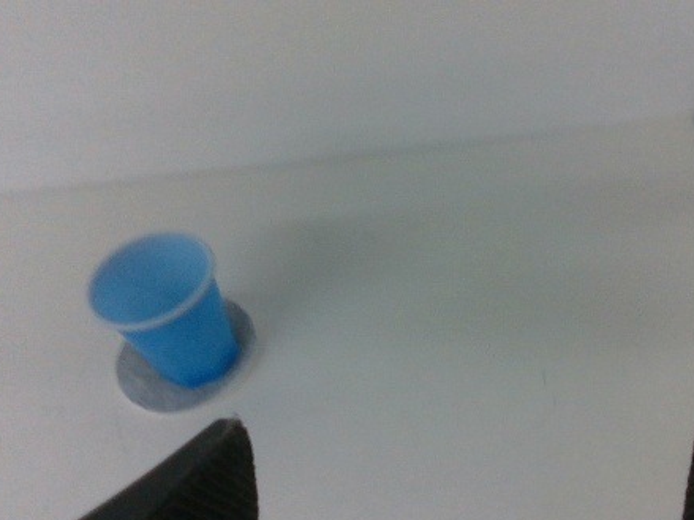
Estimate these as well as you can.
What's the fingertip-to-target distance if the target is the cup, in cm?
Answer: 34.1 centimetres
